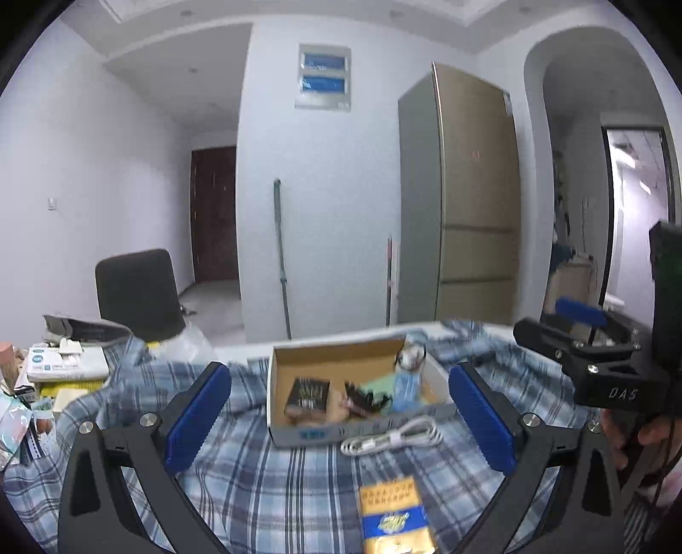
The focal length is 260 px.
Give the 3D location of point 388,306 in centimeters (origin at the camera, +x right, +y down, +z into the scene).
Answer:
(23.8, 9.1, 128.5)

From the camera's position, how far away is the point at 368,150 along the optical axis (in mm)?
1371

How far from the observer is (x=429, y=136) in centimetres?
104.8

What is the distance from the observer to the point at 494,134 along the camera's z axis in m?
0.973

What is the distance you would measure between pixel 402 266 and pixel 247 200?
3.200ft

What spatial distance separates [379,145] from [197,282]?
357.8cm

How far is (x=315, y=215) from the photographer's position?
1410mm

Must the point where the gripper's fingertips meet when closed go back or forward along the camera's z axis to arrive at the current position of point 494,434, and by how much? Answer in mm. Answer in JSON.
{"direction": "back", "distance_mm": 63}

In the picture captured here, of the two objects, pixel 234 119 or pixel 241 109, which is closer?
pixel 241 109

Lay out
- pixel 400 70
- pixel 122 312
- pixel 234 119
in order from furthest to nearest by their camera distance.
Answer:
1. pixel 234 119
2. pixel 400 70
3. pixel 122 312

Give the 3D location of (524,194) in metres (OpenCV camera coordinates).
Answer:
(1.164, -0.594, 1.285)

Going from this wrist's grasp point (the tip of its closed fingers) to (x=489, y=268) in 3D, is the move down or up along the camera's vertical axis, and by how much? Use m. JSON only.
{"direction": "up", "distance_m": 0.132}

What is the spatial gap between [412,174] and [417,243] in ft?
1.246

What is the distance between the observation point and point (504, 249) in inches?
45.31

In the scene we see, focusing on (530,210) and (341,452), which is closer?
(341,452)

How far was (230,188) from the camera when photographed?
3508 mm

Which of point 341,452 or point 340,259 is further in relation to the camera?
point 340,259

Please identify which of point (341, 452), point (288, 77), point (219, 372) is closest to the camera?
point (219, 372)

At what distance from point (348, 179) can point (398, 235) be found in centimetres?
44.9

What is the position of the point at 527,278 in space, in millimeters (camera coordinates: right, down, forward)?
(1183, -56, 1357)

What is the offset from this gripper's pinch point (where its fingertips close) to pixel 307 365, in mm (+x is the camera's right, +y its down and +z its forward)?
(-55, 98, 301)

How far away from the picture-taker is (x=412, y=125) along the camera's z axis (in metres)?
1.183

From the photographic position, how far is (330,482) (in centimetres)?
21.5

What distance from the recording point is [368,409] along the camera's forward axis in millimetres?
303

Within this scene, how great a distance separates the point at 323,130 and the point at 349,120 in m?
0.166

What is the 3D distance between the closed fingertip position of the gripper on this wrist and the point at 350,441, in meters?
0.195

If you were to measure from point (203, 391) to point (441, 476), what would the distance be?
0.260 m
